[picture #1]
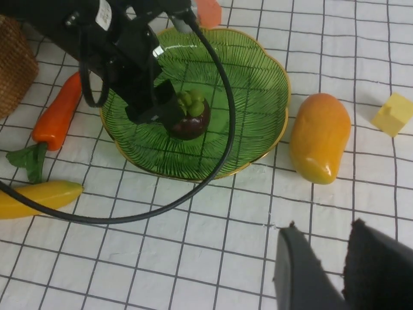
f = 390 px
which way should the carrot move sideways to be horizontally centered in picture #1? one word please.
Right
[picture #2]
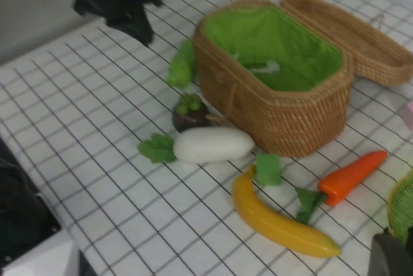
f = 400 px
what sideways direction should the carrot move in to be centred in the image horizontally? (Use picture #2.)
Left
